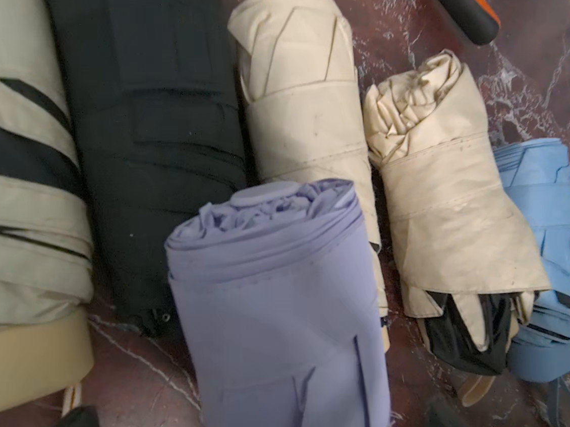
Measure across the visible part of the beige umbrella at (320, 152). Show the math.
Real size ≈ 5.1 cm
Edge pixels: (257, 165), (366, 144)
Size in pixels = √((366 − 257)² + (165 − 144)²) = 111 px
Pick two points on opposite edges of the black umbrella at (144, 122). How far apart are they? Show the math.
Real size ≈ 6.1 cm
Edge pixels: (74, 137), (237, 103)
Size in pixels = √((237 − 74)² + (137 − 103)²) = 167 px
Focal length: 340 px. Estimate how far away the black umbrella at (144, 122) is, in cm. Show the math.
Distance = focal length × real size / size in pixels = 340 × 6.1 / 167 = 12.4 cm
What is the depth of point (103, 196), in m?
0.13
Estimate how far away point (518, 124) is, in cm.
29.3
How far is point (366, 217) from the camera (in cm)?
15.3
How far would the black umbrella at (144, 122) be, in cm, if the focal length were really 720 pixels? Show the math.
Distance = focal length × real size / size in pixels = 720 × 6.1 / 167 = 26.3 cm
